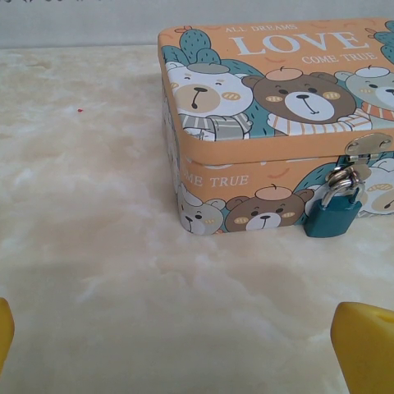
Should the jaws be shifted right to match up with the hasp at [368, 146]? yes
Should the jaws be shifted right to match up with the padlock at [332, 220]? yes
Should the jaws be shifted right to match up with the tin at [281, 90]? yes
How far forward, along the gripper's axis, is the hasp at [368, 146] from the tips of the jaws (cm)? 7.6
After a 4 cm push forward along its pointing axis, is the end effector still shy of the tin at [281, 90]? yes
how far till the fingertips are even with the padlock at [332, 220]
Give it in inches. 3.5
